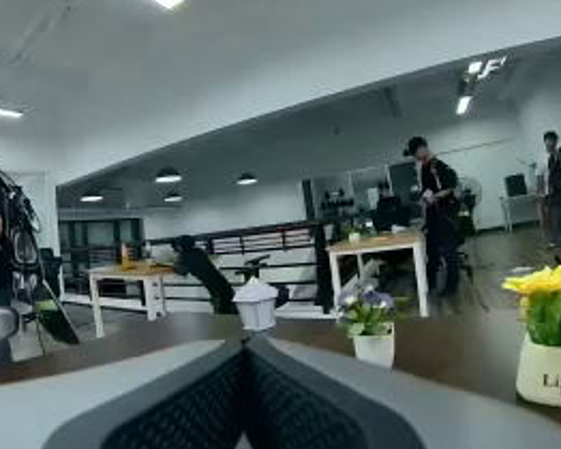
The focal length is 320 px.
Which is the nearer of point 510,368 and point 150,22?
point 510,368

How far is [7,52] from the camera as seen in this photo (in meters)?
2.796

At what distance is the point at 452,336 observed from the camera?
24.43 inches

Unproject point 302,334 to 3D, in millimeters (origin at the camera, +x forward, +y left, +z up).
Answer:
(791, -57, -274)

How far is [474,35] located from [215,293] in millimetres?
3011

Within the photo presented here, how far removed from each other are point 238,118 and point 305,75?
0.842 m

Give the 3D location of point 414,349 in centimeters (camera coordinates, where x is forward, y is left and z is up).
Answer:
(60.4, -26.2, -24.8)

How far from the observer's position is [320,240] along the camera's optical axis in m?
3.065

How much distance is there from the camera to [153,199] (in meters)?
4.952

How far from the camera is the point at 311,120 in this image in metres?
4.977

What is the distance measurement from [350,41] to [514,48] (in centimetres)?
143.8

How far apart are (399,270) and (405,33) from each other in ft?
9.423

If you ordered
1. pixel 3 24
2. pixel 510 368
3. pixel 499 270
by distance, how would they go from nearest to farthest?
1. pixel 510 368
2. pixel 3 24
3. pixel 499 270

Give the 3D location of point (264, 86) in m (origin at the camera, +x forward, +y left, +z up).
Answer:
(3.084, 0.150, 1.414)

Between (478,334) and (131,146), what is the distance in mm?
4253

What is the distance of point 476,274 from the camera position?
368.3 cm

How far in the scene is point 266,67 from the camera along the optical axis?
3.050 m

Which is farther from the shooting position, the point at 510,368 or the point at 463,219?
the point at 463,219

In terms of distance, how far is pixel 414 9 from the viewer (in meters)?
2.366

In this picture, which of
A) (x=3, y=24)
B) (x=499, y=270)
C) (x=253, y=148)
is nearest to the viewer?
(x=3, y=24)

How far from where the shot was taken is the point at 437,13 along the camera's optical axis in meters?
2.287

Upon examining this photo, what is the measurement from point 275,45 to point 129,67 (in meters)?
2.211
